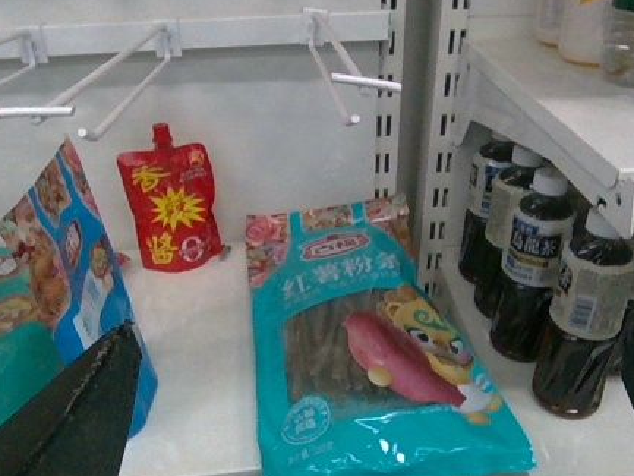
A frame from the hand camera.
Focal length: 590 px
How far from the camera would you say the point at (529, 380) is?
0.615 metres

How far from the camera would you say the teal snack bag near (369, 363) is?
0.498 metres

How far from the camera would you say the point at (504, 385) is?
0.609 metres

